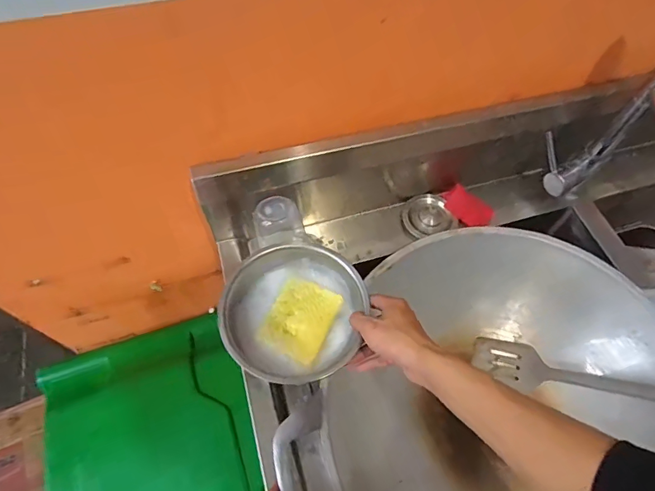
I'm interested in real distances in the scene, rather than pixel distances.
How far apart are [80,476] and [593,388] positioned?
0.82 m

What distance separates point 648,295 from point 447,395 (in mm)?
406

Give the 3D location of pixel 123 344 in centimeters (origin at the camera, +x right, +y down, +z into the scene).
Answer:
(-41.1, 20.0, 87.0)

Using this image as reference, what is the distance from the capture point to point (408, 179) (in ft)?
2.30

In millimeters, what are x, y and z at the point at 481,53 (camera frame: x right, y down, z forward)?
(264, -330, 715)

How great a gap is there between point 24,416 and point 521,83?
159.7 centimetres

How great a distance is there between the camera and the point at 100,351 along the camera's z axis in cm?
85.8

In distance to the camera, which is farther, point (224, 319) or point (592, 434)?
point (224, 319)

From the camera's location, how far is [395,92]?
80.0 centimetres

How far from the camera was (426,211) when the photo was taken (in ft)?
2.17

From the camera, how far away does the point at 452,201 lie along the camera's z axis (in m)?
0.68

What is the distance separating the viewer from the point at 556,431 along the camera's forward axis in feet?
1.15

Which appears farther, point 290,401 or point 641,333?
point 641,333

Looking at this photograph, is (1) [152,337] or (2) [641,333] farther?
(1) [152,337]

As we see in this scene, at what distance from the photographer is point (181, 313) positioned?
35.39 inches

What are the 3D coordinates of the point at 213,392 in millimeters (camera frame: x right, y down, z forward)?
(-200, 259, 752)

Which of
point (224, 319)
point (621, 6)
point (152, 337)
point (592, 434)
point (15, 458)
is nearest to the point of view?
point (592, 434)

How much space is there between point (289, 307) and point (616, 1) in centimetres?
61.2

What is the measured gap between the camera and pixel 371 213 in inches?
26.52

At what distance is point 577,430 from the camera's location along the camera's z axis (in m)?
0.34

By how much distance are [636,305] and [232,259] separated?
0.60 meters

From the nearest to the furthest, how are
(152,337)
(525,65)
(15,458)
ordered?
(525,65) < (152,337) < (15,458)

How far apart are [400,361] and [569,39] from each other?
570 mm
